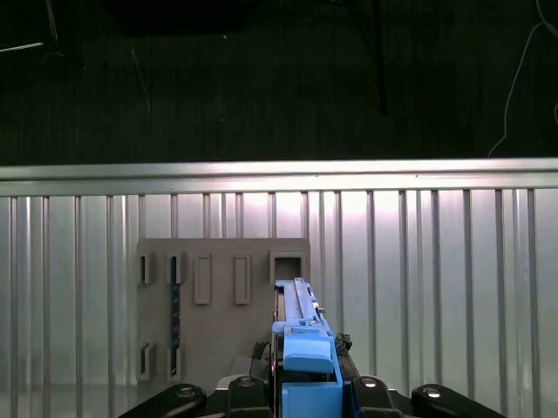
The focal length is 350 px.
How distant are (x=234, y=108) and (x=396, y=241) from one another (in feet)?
3.15

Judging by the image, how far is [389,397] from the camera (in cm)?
10.2

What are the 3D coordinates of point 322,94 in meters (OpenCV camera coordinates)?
(0.153, -0.424, 1.231)

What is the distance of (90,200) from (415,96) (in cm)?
116.0

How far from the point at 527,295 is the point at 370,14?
115.9cm

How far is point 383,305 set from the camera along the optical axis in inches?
16.42

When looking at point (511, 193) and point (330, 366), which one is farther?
point (511, 193)

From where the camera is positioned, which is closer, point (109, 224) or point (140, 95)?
point (109, 224)

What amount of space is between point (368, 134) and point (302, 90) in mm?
283

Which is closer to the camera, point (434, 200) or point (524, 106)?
point (434, 200)

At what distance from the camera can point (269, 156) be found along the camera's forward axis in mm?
1229

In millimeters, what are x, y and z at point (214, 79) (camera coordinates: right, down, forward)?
(-235, -479, 1234)

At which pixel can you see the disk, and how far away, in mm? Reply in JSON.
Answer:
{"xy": [301, 335], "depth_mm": 133}

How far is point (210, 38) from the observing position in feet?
4.06

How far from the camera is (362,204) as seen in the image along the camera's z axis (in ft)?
1.38

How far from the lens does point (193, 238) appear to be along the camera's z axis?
0.41 metres

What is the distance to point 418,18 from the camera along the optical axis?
4.060 ft

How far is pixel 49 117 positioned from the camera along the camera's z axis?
1233mm

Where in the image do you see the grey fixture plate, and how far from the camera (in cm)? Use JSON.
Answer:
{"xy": [223, 313], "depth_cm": 40.6}
